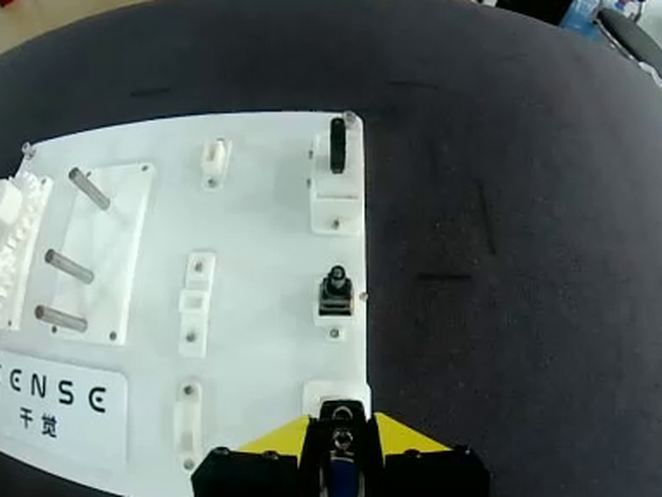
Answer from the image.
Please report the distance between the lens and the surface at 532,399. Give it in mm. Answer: about 185 mm
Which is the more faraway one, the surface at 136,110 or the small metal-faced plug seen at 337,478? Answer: the surface at 136,110
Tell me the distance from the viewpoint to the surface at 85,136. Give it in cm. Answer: about 23.9 cm
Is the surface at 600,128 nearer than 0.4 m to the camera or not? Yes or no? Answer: yes
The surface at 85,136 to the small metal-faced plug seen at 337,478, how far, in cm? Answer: about 30.0 cm
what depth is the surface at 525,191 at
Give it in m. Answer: about 0.238 m
